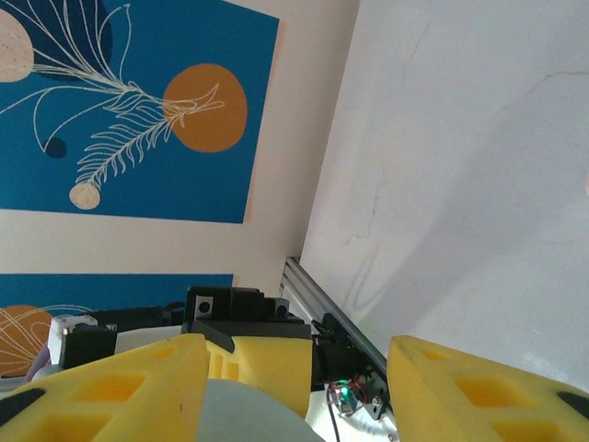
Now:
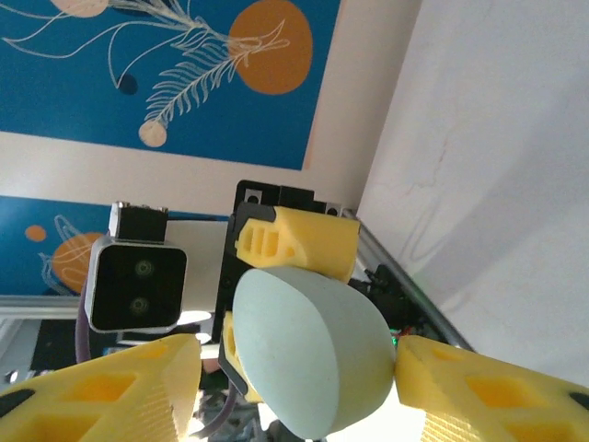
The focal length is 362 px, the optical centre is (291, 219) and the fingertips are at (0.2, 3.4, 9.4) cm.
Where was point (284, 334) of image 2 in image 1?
out of view
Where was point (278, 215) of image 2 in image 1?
[236, 348]
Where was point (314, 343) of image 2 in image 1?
out of view
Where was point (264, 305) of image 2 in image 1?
out of view
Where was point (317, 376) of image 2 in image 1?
out of view
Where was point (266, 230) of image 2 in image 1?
[225, 359]
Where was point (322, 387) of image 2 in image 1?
out of view
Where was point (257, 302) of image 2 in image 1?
out of view
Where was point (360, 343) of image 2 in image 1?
out of view
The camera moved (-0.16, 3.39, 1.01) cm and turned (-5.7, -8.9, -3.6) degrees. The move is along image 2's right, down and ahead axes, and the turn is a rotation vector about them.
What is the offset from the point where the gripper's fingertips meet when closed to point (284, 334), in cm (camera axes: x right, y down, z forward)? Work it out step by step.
Same point in image 1: out of view, so can't triangulate
Depth by eye: about 9.5 cm
Right of the camera = (x - centre x) * depth / focal length = (284 - 291) * 9.5 / 362 = -0.2 cm
Down from the camera = (y - centre y) * depth / focal length = (334 - 219) * 9.5 / 362 = 3.0 cm
From the fingertips = (right, down, depth) - fingertips = (-0.2, 3.0, 9.5) - (0.2, 3.4, 9.4) = (-0.4, -0.4, 0.1) cm
Would closing now pinch that exact spot? yes
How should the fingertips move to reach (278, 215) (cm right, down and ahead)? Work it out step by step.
Same point in image 1: (236, 348)
Lens distortion: small
With the camera's turn undone = (236, 348) rotated by (5.7, 8.9, 3.6) degrees = (287, 306)
Disparity in y = 306 - 215 = 91 px
Pixels from centre = 306 - 219 = 87 px
Depth = (focal length * move down - pixels from centre * move ahead) / disparity = (362 * 3.39 - 87 * 1.01) / 91 = (1227.18 - 87.87) / 91 = 1139.31 / 91 = 12.5 cm
Right of the camera = (x - centre x) * depth / focal length = (278 - 291) * 12.5 / 362 = -0.4 cm
Down from the camera = (y - centre y) * depth / focal length = (215 - 219) * 12.5 / 362 = -0.1 cm
From the fingertips = (right, down, depth) - fingertips = (-0.4, -0.1, 12.5) - (0.2, 3.4, 9.4) = (-0.6, -3.5, 3.1) cm
Would closing now pinch that exact spot? no
